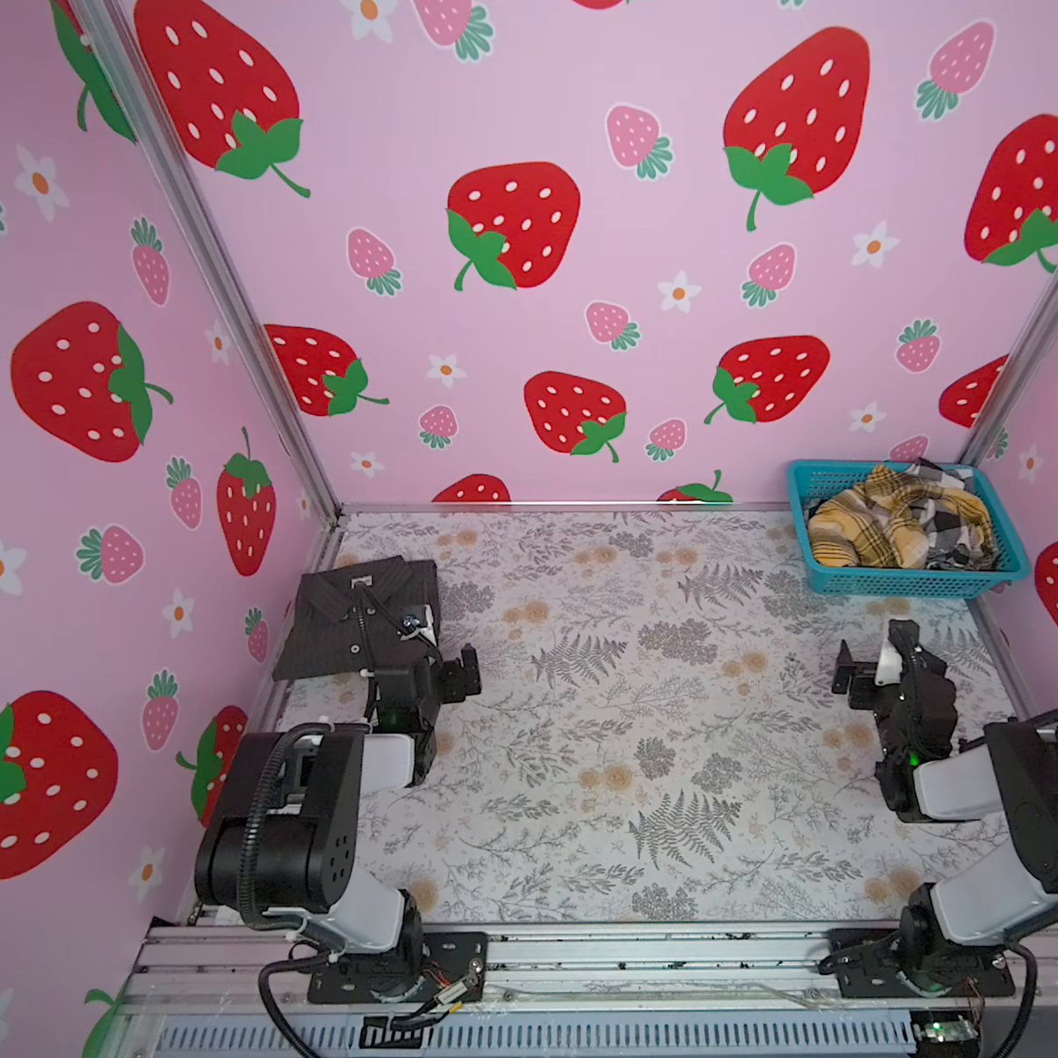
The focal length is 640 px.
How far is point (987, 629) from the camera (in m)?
1.120
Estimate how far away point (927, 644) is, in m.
1.041
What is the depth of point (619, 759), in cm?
91.8
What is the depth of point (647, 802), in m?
0.880
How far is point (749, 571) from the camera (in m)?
1.143
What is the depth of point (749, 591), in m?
1.115
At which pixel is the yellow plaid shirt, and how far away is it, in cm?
(871, 525), 105.6 cm
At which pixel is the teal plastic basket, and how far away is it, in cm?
(832, 581), 105.5 cm
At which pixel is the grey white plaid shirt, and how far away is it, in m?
(952, 542), 1.015 m
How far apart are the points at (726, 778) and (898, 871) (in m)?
0.241
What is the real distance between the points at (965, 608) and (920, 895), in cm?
56.0
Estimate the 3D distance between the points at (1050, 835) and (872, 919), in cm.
39.5
